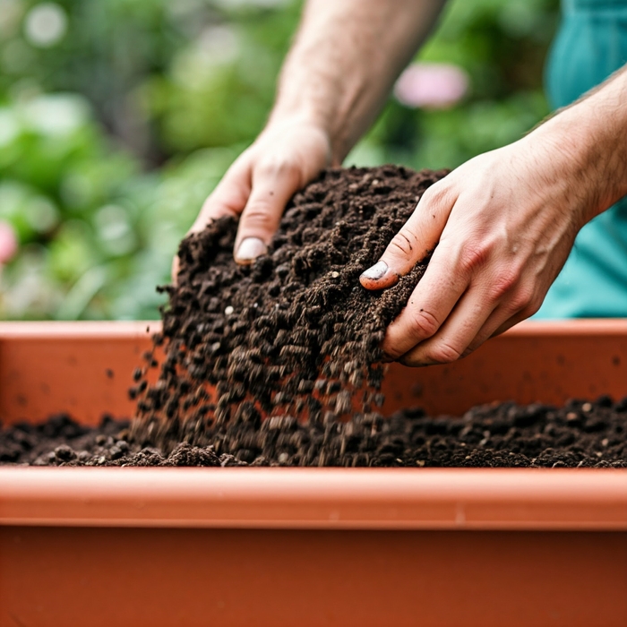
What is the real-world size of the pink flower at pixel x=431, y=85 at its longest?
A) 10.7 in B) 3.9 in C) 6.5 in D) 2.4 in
B

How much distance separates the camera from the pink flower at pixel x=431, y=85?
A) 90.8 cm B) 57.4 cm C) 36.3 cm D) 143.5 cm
D

